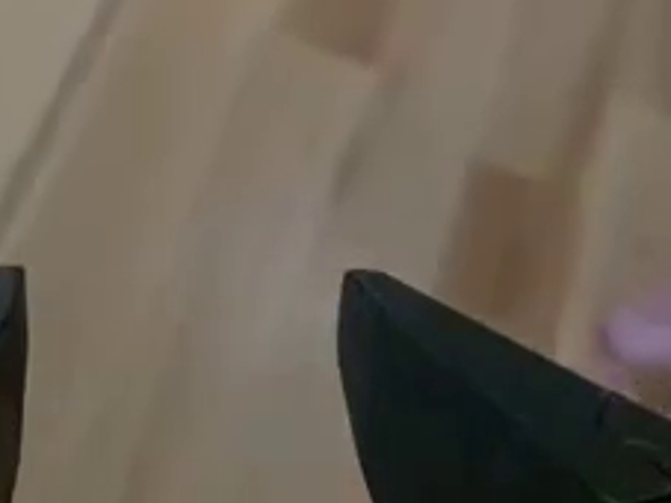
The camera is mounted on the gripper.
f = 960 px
Q: How far does the surface at column 66, row 122 lie from the point of view of this shot?
A: approx. 32.2 cm
Q: If I drew a straight line from the surface at column 554, row 176 to the surface at column 329, row 57, how long would it be?
A: approx. 9.0 cm
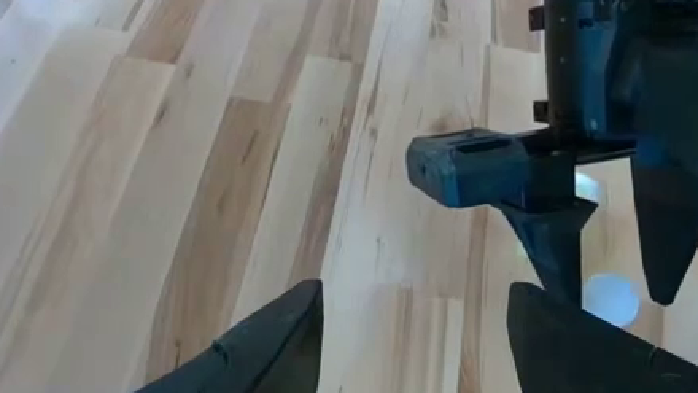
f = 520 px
Q: How far does the surface at column 363, row 255 lie from the point of view of this shot?
A: approx. 31.3 cm
Q: If I drew a straight line from the surface at column 363, row 255 to the surface at column 401, row 228, how long would it be?
A: approx. 3.0 cm
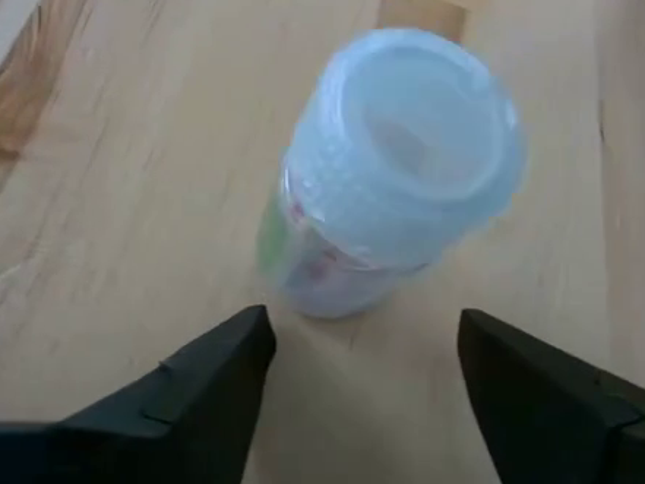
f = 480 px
Q: How far does the surface at column 120, row 332 lie from the point of view of this shot?
A: approx. 10.5 cm
Q: If I drew a straight line from the surface at column 414, row 392 to the surface at column 151, row 107, how long would it be?
A: approx. 9.9 cm
